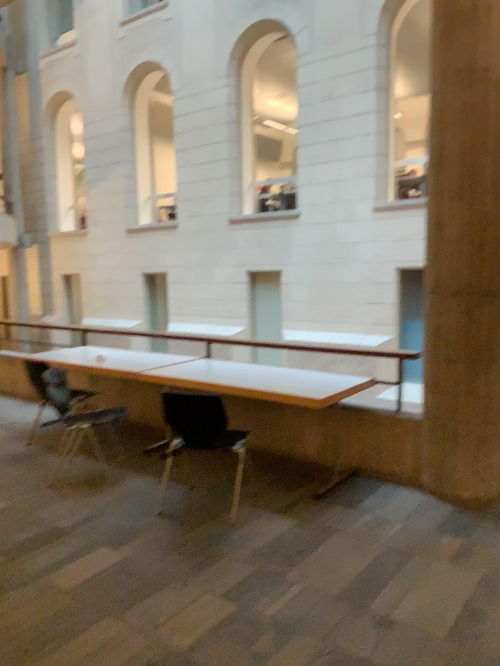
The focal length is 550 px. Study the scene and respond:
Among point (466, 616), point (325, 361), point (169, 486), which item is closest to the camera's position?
point (466, 616)

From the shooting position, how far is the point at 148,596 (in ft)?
8.68

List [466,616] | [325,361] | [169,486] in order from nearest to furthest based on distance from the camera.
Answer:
[466,616] → [169,486] → [325,361]

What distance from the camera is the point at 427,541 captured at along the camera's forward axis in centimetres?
314

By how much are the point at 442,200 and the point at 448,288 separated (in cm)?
56

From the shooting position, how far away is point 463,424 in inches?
140

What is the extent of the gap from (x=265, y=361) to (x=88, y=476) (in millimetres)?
1711

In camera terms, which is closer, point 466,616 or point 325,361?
point 466,616

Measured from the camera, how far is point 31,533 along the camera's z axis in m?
3.30

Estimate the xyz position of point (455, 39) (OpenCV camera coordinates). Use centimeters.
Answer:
(125, -178, 336)

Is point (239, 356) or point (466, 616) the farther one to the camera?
point (239, 356)

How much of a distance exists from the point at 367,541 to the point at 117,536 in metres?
1.46

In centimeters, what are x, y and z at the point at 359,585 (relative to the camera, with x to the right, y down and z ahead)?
(53, 125, 270)

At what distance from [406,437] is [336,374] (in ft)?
2.28

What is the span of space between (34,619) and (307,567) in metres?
1.33

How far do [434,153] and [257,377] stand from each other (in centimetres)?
196

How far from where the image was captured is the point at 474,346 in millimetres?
3459

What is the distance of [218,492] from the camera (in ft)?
12.8

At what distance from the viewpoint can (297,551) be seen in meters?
3.04

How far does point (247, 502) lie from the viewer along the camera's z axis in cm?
371

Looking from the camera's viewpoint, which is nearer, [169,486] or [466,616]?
[466,616]

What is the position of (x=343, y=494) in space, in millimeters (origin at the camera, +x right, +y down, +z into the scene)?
(644, 1135, 3828)

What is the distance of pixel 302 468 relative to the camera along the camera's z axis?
432cm
